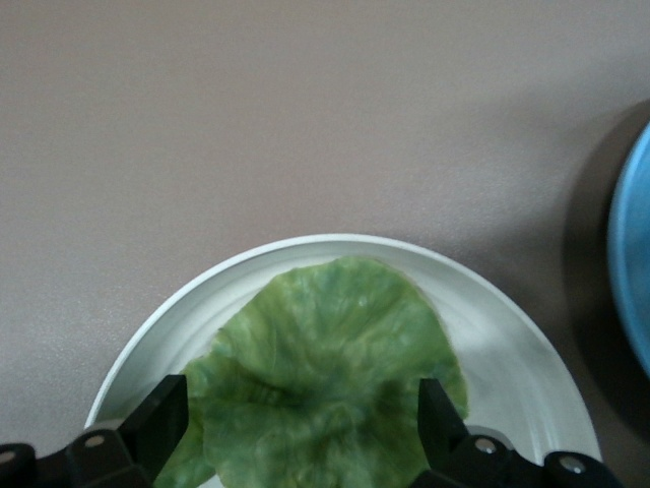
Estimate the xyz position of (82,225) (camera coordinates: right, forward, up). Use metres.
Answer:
(-0.112, 0.179, 0.011)

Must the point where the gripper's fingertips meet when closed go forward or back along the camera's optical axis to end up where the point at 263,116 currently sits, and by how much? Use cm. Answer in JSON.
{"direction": "forward", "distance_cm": 2.2}

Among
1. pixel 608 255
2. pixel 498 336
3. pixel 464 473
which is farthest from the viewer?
pixel 608 255

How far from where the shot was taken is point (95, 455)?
0.322 feet

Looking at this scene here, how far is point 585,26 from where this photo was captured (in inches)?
7.65

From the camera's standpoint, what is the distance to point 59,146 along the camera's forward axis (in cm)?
18.2

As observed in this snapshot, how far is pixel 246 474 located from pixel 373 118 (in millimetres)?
160

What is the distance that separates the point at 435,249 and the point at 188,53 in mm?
150

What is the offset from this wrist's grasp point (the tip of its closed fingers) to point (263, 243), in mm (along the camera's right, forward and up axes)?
(-19, 15, 64)

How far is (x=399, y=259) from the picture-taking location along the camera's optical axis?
15.7cm

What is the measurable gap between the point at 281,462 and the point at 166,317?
0.229 feet

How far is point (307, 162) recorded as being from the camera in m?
0.18

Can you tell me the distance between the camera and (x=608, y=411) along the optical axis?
17.3cm

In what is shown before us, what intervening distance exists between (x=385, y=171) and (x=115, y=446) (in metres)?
0.15

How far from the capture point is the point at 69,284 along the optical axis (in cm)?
17.6

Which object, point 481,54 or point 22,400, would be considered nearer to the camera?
point 22,400

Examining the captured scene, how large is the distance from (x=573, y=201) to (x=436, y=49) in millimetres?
98

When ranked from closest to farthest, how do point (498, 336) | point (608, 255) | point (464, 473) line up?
point (464, 473) → point (498, 336) → point (608, 255)

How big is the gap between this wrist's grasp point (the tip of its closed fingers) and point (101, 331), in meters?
0.10

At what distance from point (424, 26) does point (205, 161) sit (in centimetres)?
12.5

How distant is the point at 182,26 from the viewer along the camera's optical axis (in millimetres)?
190

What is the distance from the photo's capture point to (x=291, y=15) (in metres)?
0.19

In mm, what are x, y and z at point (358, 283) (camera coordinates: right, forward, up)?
(12, 158, -14)

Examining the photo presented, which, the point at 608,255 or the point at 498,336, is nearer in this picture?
the point at 498,336

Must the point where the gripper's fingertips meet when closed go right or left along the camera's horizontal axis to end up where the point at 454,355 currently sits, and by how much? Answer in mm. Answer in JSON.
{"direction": "right", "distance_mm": 61}

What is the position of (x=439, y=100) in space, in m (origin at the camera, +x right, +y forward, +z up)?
(0.053, 0.189, 0.071)

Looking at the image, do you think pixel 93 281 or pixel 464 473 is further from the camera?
pixel 93 281
